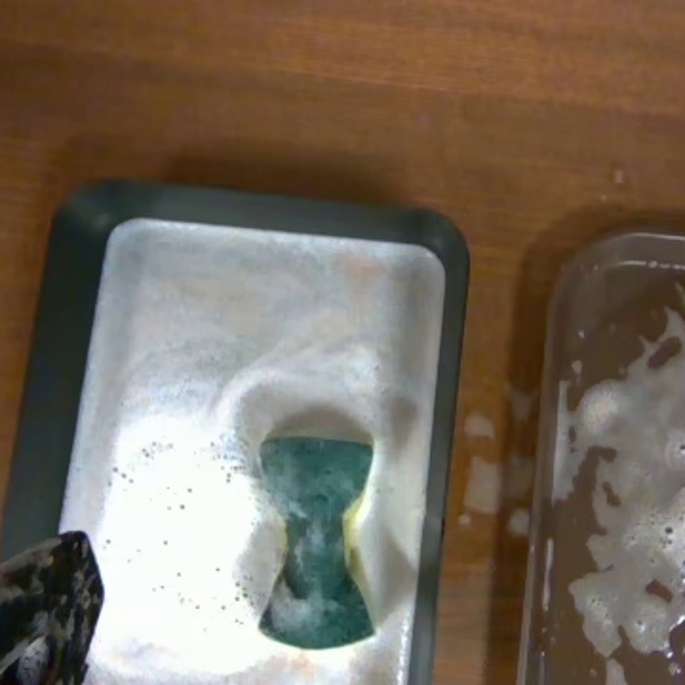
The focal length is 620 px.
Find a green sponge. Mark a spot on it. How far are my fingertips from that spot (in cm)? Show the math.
Where the fingertips would meet: at (400, 562), depth ≈ 9.5 cm
Green sponge: at (314, 619), depth ≈ 26.0 cm
Forward = object depth - fingertip depth = 26.0 - 9.5 = 16.5 cm
Right of the fingertips ≈ -3.8 cm
Down from the fingertips ≈ 8.3 cm
Total distance = sqrt(forward^2 + right^2 + down^2) = sqrt(16.5^2 + (-3.8)^2 + 8.3^2) = 18.9 cm
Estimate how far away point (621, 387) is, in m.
0.305
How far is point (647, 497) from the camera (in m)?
0.299
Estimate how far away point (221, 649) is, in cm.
28.8
